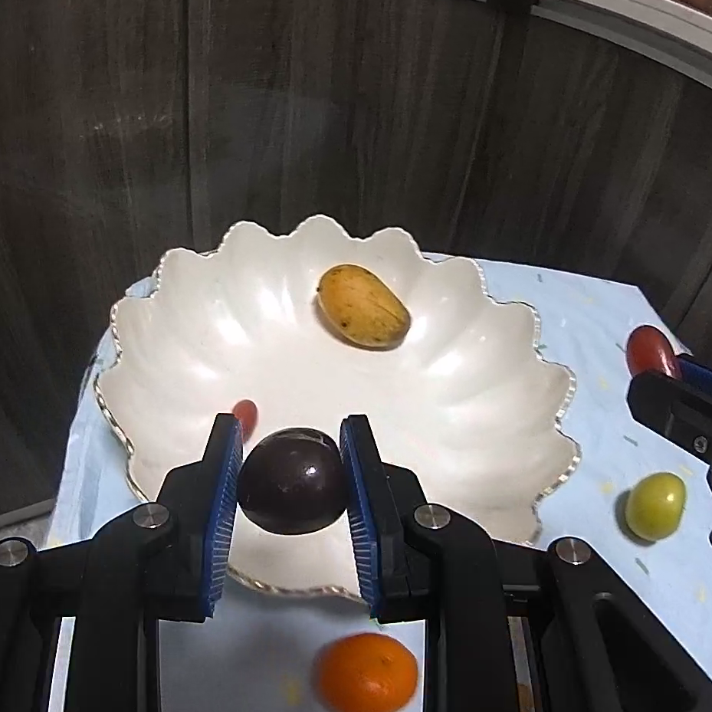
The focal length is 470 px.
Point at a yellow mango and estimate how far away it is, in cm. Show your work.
Pixel: (362, 306)
Edges: (323, 274), (396, 347)
Apparent span = √((396 - 323)² + (347 - 274)²) = 103 px
Real span ≈ 7.6 cm
Distance from the camera = focal length · real span / apparent span = 470 · 7.6 / 103 = 34.7 cm
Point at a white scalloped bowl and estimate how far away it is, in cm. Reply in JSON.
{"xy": [488, 400], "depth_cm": 30.3}
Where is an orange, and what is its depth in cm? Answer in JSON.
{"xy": [364, 676], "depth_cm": 15.5}
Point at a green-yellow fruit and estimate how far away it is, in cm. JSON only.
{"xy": [655, 504], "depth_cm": 21.5}
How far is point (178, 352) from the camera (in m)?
0.304
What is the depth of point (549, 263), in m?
0.589
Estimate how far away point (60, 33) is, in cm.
29.1
